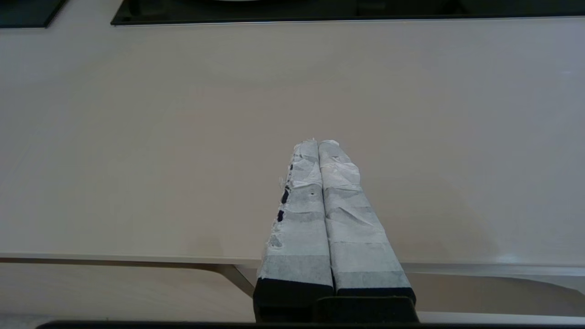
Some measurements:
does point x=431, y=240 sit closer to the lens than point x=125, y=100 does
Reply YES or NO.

YES

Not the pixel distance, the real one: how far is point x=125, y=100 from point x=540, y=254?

That's roughly 38.6 cm.

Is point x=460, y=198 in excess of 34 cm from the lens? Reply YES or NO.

NO

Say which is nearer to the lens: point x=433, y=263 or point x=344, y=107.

Point x=433, y=263 is in front.

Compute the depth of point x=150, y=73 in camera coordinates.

It's roughly 32.6 cm from the lens.

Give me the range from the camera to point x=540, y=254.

Roughly 21.1 cm from the viewpoint.

